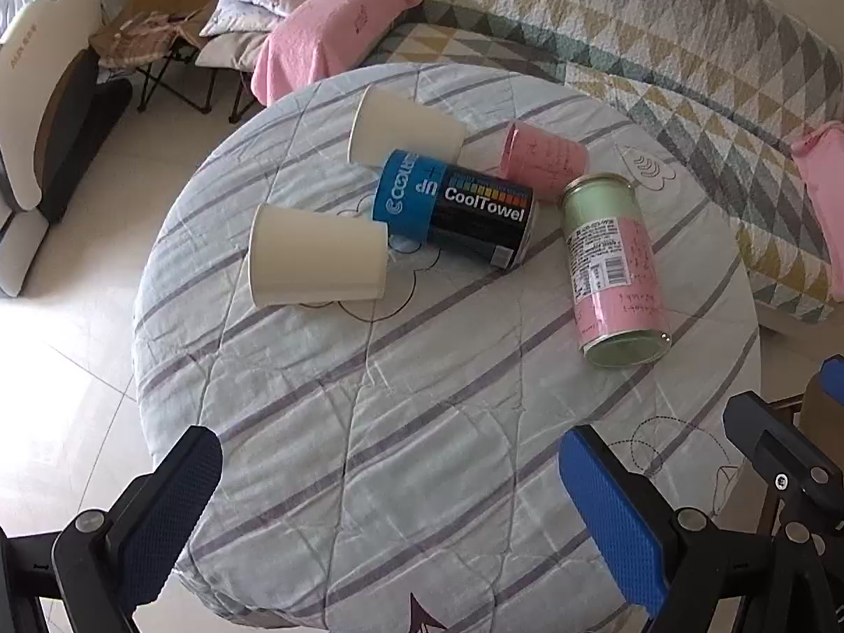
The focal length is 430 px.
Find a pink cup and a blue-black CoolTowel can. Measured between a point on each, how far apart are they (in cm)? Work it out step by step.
Pink cup: at (538, 158), depth ≈ 30.5 cm
Blue-black CoolTowel can: at (437, 202), depth ≈ 28.6 cm
Difference in the image plane ≈ 9.4 cm
Depth difference = 30.5 - 28.6 = 1.9 cm
Distance = sqrt(difference in the image plane^2 + depth difference^2) = sqrt(9.4^2 + 1.9^2) = 9.6 cm
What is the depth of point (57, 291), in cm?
117.0
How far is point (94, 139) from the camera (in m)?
1.420
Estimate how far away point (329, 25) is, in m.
0.780
